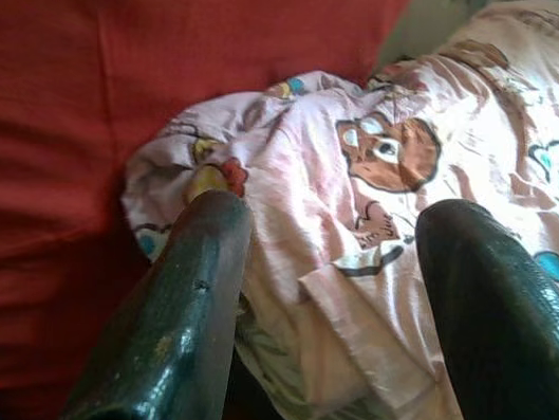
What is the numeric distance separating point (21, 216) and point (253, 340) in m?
0.33

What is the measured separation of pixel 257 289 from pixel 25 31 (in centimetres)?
35.6

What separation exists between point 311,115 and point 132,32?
306 mm

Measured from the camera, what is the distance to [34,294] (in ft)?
1.97

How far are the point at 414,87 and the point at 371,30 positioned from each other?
5.78 inches

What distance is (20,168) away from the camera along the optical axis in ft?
1.56

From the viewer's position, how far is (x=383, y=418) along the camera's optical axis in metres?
0.49

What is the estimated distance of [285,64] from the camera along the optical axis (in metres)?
0.74

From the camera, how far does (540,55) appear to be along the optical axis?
0.99 m

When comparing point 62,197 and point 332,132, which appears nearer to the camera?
point 62,197

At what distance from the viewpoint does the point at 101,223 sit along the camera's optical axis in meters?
0.61

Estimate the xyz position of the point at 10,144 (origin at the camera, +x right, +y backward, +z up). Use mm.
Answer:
(-277, -447, 68)

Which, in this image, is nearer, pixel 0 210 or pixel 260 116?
pixel 0 210

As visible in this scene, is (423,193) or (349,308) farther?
(423,193)

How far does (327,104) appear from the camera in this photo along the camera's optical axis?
736mm

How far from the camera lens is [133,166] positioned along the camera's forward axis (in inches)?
24.27

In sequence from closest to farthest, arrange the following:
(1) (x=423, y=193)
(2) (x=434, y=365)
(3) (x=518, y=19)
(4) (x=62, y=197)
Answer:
1. (2) (x=434, y=365)
2. (4) (x=62, y=197)
3. (1) (x=423, y=193)
4. (3) (x=518, y=19)

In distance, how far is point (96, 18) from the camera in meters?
0.42

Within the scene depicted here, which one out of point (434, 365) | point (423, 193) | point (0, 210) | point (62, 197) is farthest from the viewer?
point (423, 193)

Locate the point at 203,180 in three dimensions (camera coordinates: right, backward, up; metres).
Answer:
(-0.100, -0.563, 0.039)

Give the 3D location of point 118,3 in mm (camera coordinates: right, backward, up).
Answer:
(-160, -422, 205)

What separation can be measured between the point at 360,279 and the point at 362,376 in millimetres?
98

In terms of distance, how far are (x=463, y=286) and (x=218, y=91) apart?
643mm
